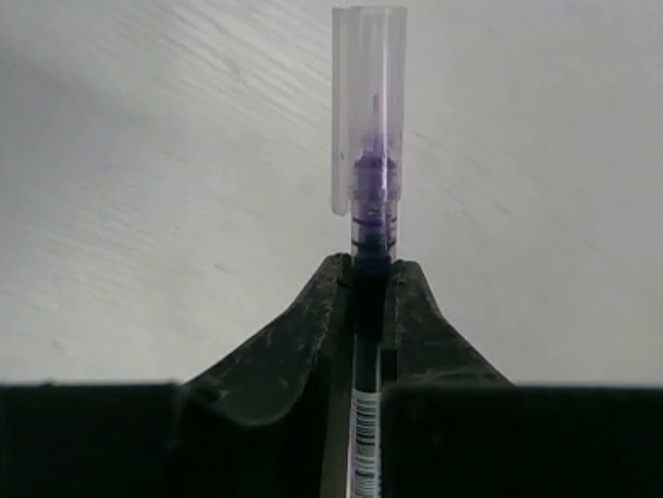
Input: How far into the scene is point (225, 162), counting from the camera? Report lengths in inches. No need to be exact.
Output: 11 in
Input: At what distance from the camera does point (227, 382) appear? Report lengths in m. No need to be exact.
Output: 0.08 m
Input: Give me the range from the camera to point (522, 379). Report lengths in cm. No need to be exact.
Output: 39 cm
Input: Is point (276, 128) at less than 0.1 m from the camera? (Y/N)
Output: N
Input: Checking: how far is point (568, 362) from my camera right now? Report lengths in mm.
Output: 402 mm
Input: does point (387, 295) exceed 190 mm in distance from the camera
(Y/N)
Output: N
